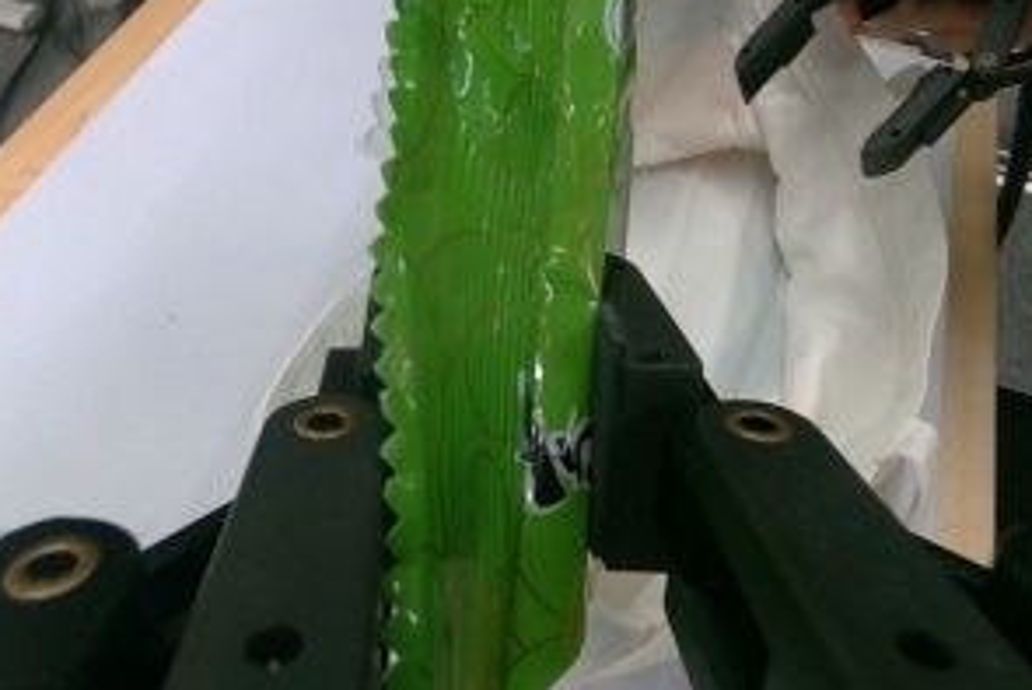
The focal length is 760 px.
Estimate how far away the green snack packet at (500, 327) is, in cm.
8.9
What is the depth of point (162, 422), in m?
0.361
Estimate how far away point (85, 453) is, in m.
0.353
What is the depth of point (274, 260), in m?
0.413
